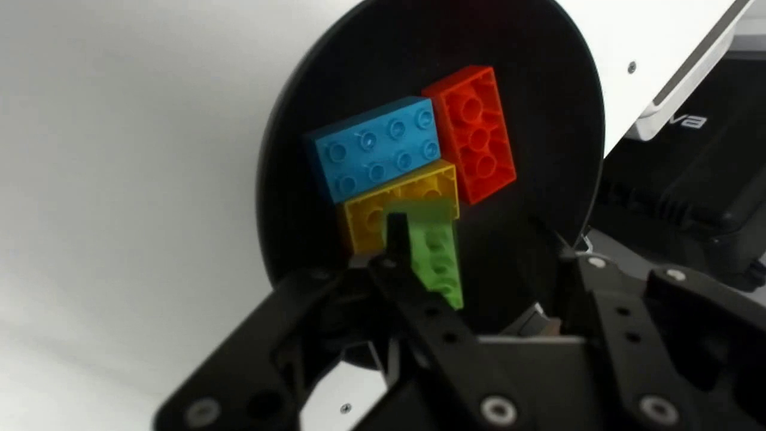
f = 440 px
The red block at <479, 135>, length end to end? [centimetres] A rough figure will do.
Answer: approximately 6 cm
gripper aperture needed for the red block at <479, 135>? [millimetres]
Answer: approximately 31 mm
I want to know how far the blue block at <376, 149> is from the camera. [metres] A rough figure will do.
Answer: approximately 0.18 m
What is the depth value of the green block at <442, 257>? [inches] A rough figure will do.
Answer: approximately 7 in
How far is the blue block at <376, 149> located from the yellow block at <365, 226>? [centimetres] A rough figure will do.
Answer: approximately 3 cm
